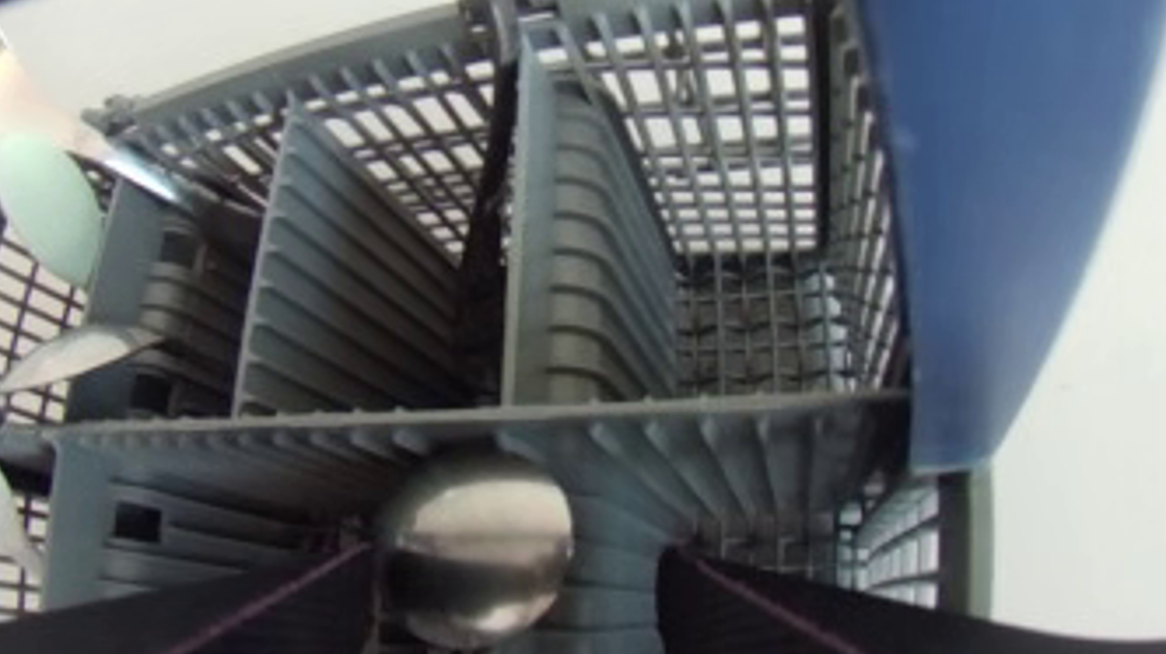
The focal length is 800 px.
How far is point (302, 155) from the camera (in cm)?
15.0
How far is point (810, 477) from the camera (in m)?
0.126
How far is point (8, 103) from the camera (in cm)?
14.6
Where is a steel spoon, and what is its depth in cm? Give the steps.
Position in the image: (477, 540)
Opposite edges: (458, 460), (500, 637)
Size in the image = sqrt((500 - 458)^2 + (637 - 460)^2) = 182 px
Actual size: about 2.5 cm
Depth = focal length * actual size / size in the image = 800 * 2.5 / 182 = 11.0 cm
